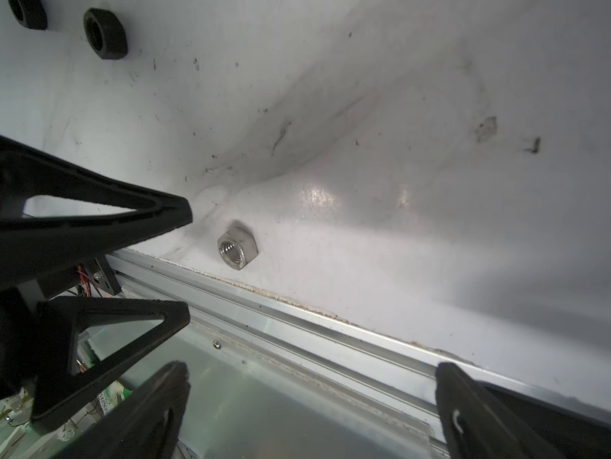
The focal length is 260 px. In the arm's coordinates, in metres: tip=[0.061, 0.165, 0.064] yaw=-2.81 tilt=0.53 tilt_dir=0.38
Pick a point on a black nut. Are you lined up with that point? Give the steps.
Black nut: at (103, 27)
Where the gripper would land: (366, 286)
Gap right in the image ≈ -0.163 m
Gap up in the image ≈ 0.115 m
Image right, in the arm's axes = (cos(yaw), sin(yaw)) = (cos(-2.81), sin(-2.81)) = (-0.946, -0.326)
Image up, in the arm's axes = (-sin(yaw), cos(yaw)) = (0.326, -0.946)
Move = gap right · image right + gap up · image up = -0.163 · (-0.946, -0.326) + 0.115 · (0.326, -0.946) = (0.192, -0.056) m
New position = tip + move = (0.061, 0.165) + (0.192, -0.056) = (0.253, 0.109) m
Length of the move = √(0.192² + (-0.056)²) = 0.200 m
Lined up (within 0.02 m)? 0.200 ≥ 0.02, so no
